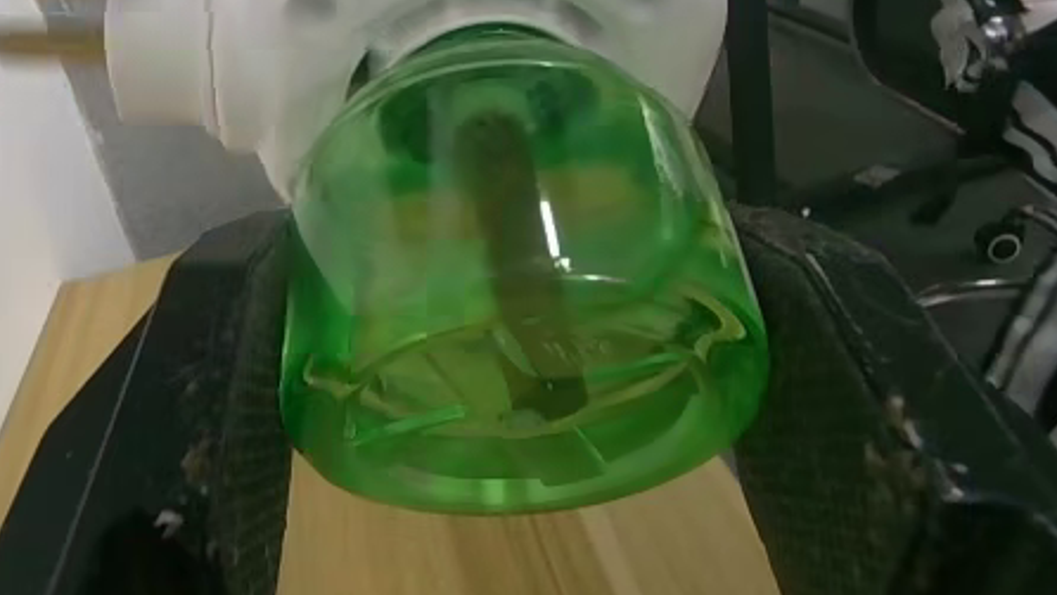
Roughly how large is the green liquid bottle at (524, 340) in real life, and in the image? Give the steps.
Actual span ≈ 4.2 cm
Opposite edges: (524, 34), (524, 510)
Span in the image = 510 - 34 = 476 px
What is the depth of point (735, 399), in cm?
7.7
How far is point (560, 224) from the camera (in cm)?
7.3
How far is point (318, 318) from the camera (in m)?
0.076
